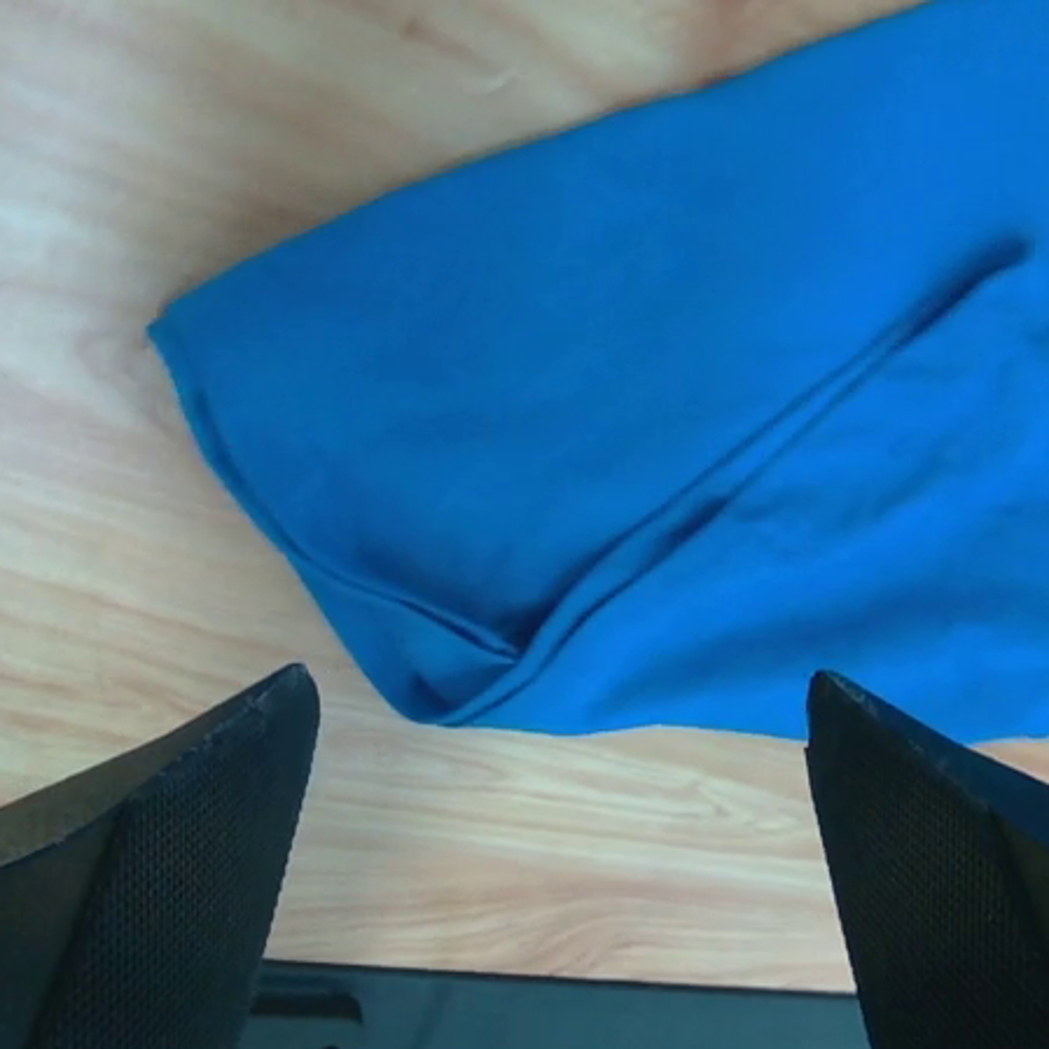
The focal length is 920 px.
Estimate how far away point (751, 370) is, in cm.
23.0
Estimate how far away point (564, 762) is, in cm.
27.9
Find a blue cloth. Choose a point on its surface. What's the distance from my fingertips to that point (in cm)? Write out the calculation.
Where the fingertips would meet: pixel (558, 693), depth ~ 14.9 cm
Blue cloth: pixel (867, 360), depth ~ 23.6 cm
Forward = object depth - fingertip depth = 23.6 - 14.9 = 8.7 cm
Right of the fingertips ~ 8.0 cm
Down from the fingertips ~ -7.4 cm
Total distance = sqrt(forward**2 + right**2 + down**2) = sqrt(8.7**2 + 8.0**2 + (-7.4)**2) = 13.9 cm
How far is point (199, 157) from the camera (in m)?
0.177
